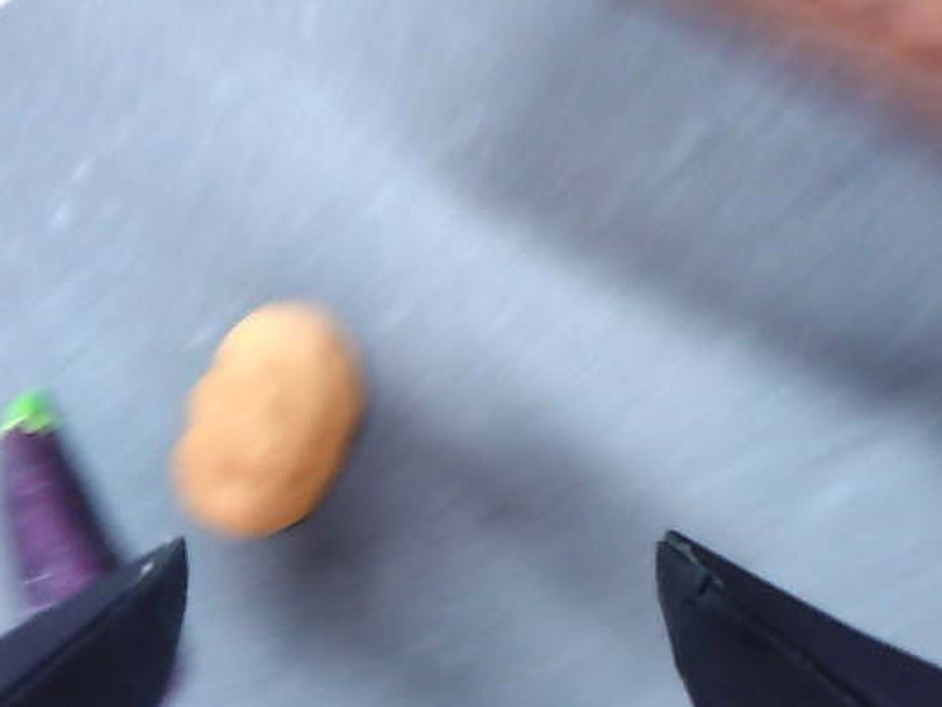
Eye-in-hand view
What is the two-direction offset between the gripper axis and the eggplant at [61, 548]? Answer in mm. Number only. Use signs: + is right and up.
(-143, -97)
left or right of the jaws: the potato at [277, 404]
left
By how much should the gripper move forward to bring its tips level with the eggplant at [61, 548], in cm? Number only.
16.7
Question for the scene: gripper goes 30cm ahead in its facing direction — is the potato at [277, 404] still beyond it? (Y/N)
N
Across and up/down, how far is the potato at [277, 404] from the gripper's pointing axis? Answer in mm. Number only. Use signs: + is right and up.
(-55, -37)
